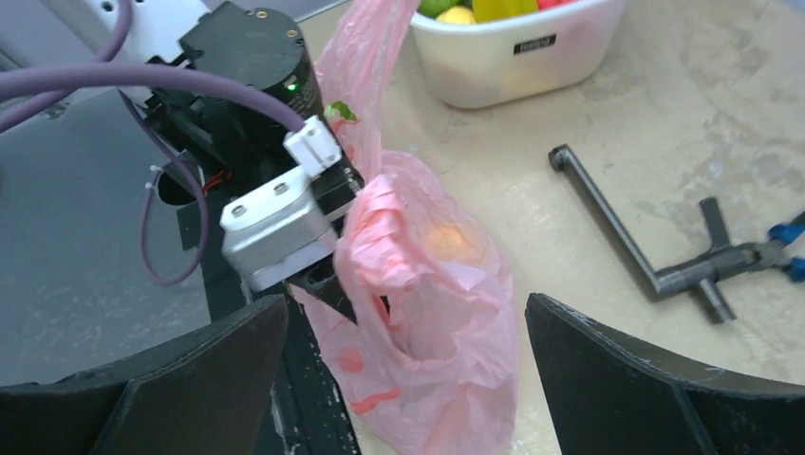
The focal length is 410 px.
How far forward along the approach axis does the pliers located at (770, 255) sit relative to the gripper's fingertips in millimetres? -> ~161 mm
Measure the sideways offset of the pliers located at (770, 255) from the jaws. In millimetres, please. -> right: 336 mm
